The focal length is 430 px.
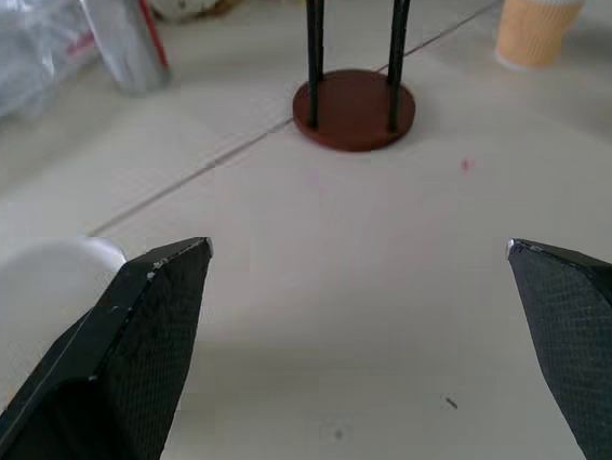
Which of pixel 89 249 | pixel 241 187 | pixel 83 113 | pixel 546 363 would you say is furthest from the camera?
pixel 83 113

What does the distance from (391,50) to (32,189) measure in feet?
0.95

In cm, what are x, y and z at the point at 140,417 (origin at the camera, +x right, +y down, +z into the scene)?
(-2.5, 2.9, 6.6)

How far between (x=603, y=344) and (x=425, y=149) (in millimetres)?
279

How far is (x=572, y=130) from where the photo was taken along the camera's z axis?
336 millimetres

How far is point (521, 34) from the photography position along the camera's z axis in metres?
0.36

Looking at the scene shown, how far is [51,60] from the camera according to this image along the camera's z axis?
356 millimetres

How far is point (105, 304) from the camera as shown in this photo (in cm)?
6.8

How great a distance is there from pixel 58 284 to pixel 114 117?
0.24 m

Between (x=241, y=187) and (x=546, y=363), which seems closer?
(x=546, y=363)

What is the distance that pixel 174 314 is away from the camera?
0.262 ft

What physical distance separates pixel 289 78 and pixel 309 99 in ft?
0.23

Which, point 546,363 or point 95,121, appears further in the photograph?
point 95,121

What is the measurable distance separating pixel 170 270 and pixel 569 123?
370 millimetres

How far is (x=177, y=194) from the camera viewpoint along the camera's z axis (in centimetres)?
31.2

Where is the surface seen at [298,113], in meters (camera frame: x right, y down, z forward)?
(-0.006, -0.096, 0.350)

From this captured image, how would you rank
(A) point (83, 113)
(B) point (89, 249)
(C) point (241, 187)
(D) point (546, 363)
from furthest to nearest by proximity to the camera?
(A) point (83, 113) → (C) point (241, 187) → (B) point (89, 249) → (D) point (546, 363)

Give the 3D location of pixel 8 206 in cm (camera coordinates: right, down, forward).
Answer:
(-21.6, -1.7, 31.3)

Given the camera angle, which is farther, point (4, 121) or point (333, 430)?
point (4, 121)

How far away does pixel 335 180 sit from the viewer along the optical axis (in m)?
0.32

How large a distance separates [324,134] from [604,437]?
287 millimetres

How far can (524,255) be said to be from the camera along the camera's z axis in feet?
0.31

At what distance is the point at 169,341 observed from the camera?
0.252ft
